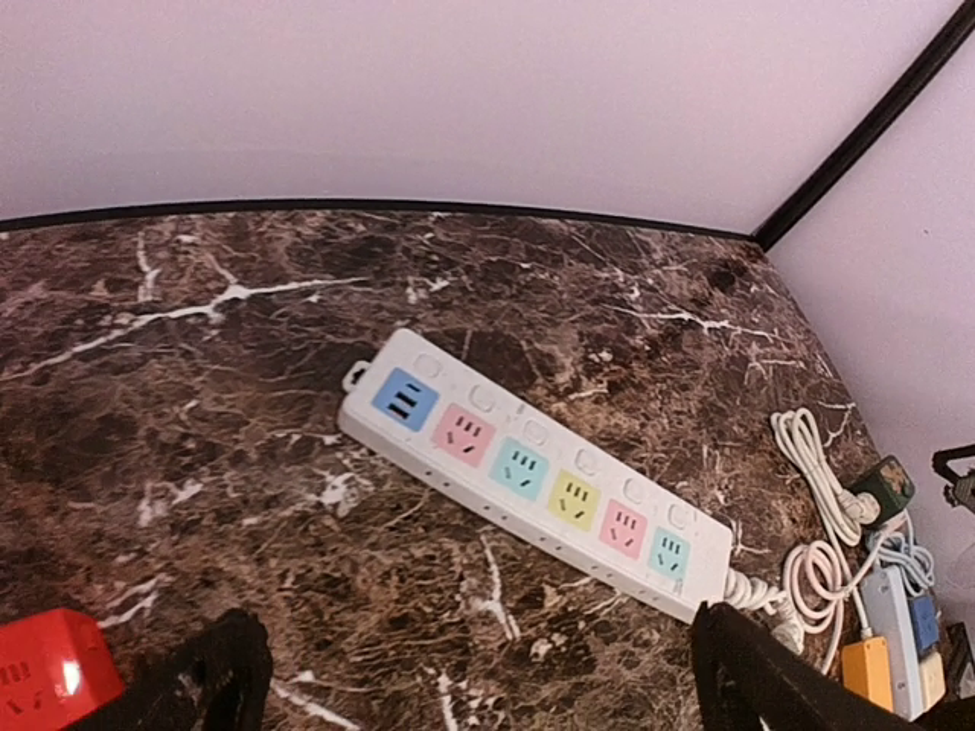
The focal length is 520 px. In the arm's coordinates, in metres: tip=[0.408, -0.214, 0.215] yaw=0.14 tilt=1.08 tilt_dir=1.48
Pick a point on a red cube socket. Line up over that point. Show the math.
Red cube socket: pixel (72, 684)
Spot straight below the gripper: (339, 668)
Offset right in the picture ≈ -0.127 m
Offset up in the picture ≈ -0.033 m
Picture right, in the arm's axes = (cos(yaw), sin(yaw)) = (cos(0.14), sin(0.14)) = (0.990, 0.140)
Picture up, in the arm's axes = (-sin(yaw), cos(yaw)) = (-0.140, 0.990)
Move = offset right · picture right + offset up · picture up = -0.127 · (0.990, 0.140) + (-0.033) · (-0.140, 0.990) = (-0.121, -0.050) m
Target = tip + move = (0.408, -0.214) + (-0.121, -0.050) = (0.287, -0.264) m
Length of the move = √((-0.121)² + (-0.050)²) = 0.131 m
Already lined up (within 0.02 m)? 0.131 ≥ 0.02, so no
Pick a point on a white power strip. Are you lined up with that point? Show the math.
White power strip: pixel (418, 407)
Spot straight below the gripper: (339, 668)
Offset right in the picture ≈ 0.028 m
Offset up in the picture ≈ 0.157 m
Picture right, in the arm's axes = (cos(yaw), sin(yaw)) = (cos(0.14), sin(0.14)) = (0.990, 0.140)
Picture up, in the arm's axes = (-sin(yaw), cos(yaw)) = (-0.140, 0.990)
Move = offset right · picture right + offset up · picture up = 0.028 · (0.990, 0.140) + 0.157 · (-0.140, 0.990) = (0.006, 0.159) m
Target = tip + move = (0.408, -0.214) + (0.006, 0.159) = (0.414, -0.055) m
Length of the move = √(0.006² + 0.159²) = 0.159 m
Lined up (within 0.02 m)? 0.159 ≥ 0.02, so no
